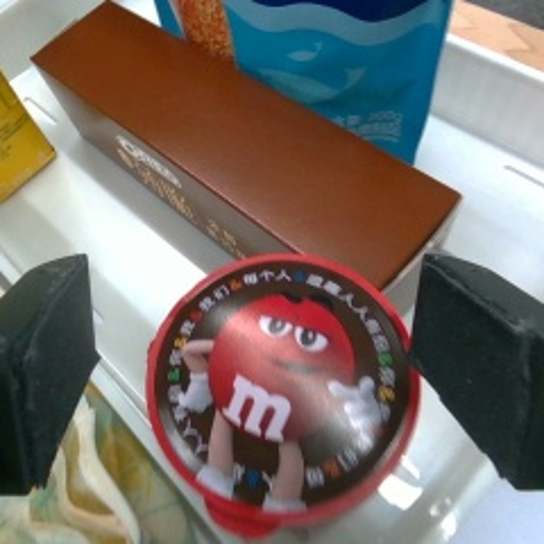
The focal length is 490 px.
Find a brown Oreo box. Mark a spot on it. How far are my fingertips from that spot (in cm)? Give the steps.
Where the fingertips would meet: pixel (264, 300), depth ~ 11.2 cm
Brown Oreo box: pixel (270, 177), depth ~ 16.9 cm
Forward = object depth - fingertip depth = 16.9 - 11.2 = 5.7 cm
Right of the fingertips ~ 0.7 cm
Down from the fingertips ~ -3.9 cm
Distance = sqrt(forward**2 + right**2 + down**2) = sqrt(5.7**2 + 0.7**2 + (-3.9)**2) = 6.9 cm
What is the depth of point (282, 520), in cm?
10.2
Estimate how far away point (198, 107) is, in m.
0.190
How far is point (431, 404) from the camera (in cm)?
17.7
